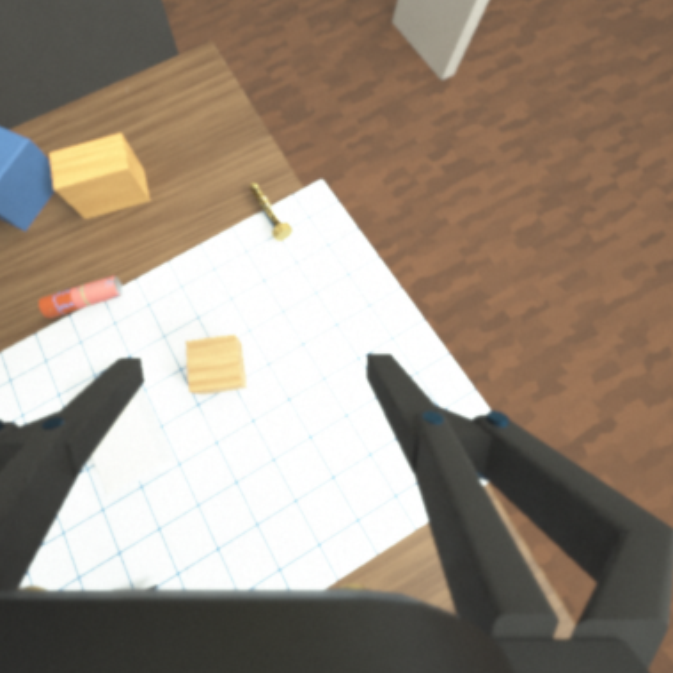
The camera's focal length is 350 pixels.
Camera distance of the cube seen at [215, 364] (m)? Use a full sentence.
The estimated depth of the cube seen at [215, 364] from the camera is 0.187 m.
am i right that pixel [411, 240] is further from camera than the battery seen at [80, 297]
yes
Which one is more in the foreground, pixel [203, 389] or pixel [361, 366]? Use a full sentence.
Between pixel [203, 389] and pixel [361, 366], the one that comes first in depth is pixel [203, 389].
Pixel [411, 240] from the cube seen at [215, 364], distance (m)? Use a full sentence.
The real-world distance between pixel [411, 240] and the cube seen at [215, 364] is approximately 1.107 m.
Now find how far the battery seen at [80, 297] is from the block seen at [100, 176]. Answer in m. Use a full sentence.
As the crow flies, the block seen at [100, 176] to the battery seen at [80, 297] is 0.078 m.
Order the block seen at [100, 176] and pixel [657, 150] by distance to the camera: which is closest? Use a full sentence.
Of the block seen at [100, 176] and pixel [657, 150], the lower depth value goes to the block seen at [100, 176].
